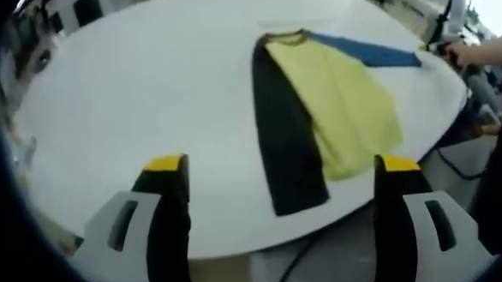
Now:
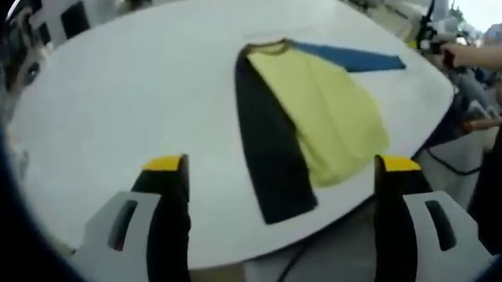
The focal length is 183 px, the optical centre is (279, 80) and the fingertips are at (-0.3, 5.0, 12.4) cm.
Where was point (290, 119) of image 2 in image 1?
[307, 111]
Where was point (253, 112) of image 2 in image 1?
[269, 103]
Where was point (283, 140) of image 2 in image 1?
[299, 131]
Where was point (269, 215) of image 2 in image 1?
[280, 207]
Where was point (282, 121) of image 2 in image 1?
[299, 112]
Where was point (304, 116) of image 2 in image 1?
[321, 108]
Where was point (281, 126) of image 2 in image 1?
[298, 117]
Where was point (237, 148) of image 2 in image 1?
[252, 139]
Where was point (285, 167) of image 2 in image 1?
[301, 160]
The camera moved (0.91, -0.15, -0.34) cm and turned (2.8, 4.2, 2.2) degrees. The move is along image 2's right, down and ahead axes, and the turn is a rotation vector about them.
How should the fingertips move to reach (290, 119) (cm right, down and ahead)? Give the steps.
Match in image 1: (307, 111)
Lens distortion: small
Without the rotation = (307, 111) rotated by (-2.8, -4.2, -2.2) degrees = (295, 119)
Disparity in x = 295 - 290 = 5 px, too small to triangulate
Depth by eye ≈ 34.8 cm
Right of the camera = (x - centre x) * depth / focal length = (290 - 279) * 34.8 / 183 = 2.1 cm
Down from the camera = (y - centre y) * depth / focal length = (119 - 80) * 34.8 / 183 = 7.4 cm
Offset = (right, down, depth) - fingertips = (2.1, 7.4, 34.8) - (-0.3, 5.0, 12.4) = (2.4, 2.4, 22.4) cm
If I closed now, would that point be between the fingertips? no
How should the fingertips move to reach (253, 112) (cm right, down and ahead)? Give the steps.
Match in image 1: (269, 103)
Lens distortion: small
Without the rotation = (269, 103) rotated by (-2.8, -4.2, -2.2) degrees = (256, 113)
Disparity in x = 256 - 253 = 3 px, too small to triangulate
Depth by eye ≈ 36.2 cm
Right of the camera ≈ -5.4 cm
Down from the camera ≈ 6.4 cm
Offset = (right, down, depth) - fingertips = (-5.4, 6.4, 36.2) - (-0.3, 5.0, 12.4) = (-5.1, 1.4, 23.8) cm
If I closed now, would that point be between the fingertips? no
